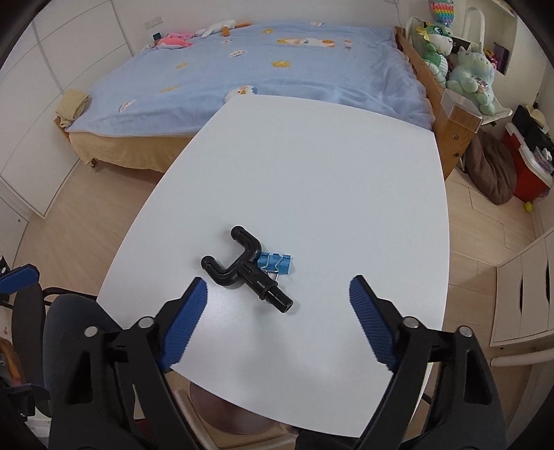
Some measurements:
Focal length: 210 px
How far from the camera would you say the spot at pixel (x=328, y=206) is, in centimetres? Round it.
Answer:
It's 20 cm away.
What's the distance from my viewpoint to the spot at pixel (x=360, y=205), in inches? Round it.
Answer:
Its depth is about 8 in.
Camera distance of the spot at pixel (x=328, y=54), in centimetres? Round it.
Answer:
It's about 61 cm away.
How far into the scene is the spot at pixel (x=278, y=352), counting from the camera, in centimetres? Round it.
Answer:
Close to 14 cm.
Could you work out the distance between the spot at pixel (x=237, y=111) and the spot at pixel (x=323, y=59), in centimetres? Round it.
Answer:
It's about 54 cm.
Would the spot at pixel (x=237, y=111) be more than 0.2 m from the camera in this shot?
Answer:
Yes
